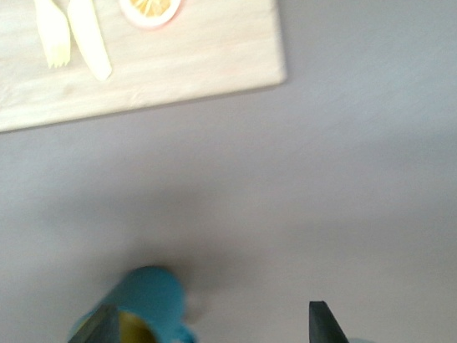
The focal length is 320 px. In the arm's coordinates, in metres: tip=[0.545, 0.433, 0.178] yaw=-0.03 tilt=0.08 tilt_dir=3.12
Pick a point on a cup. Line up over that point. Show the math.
Cup: pixel (147, 298)
Where the gripper would land: (237, 226)
Offset right in the picture ≈ -0.078 m
Offset up in the picture ≈ -0.051 m
Picture right, in the arm's axes = (cos(yaw), sin(yaw)) = (cos(-0.03), sin(-0.03)) = (1.000, -0.030)
Picture up, in the arm's axes = (-sin(yaw), cos(yaw)) = (0.030, 1.000)
Move = offset right × picture right + offset up × picture up = -0.078 × (1.000, -0.030) + (-0.051) × (0.030, 1.000) = (-0.080, -0.049) m
New position = tip + move = (0.545, 0.433) + (-0.080, -0.049) = (0.465, 0.384) m
Distance to move = √((-0.080)² + (-0.049)²) = 0.094 m
Lined up already (within 0.02 m)? 0.094 ≥ 0.02, so no
